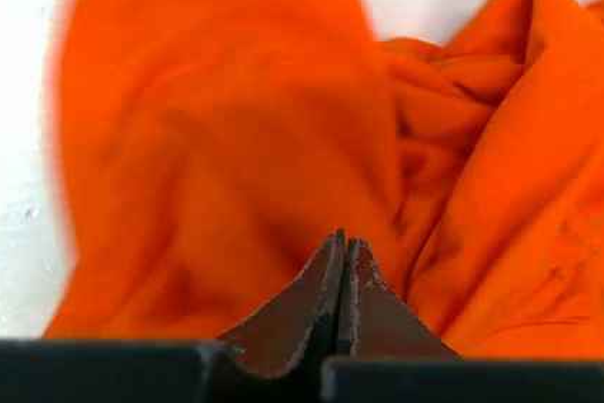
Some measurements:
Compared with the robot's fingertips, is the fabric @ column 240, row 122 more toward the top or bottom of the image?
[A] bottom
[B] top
B
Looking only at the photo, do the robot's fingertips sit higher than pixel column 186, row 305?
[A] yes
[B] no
A
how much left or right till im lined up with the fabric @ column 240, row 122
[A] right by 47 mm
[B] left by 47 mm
B
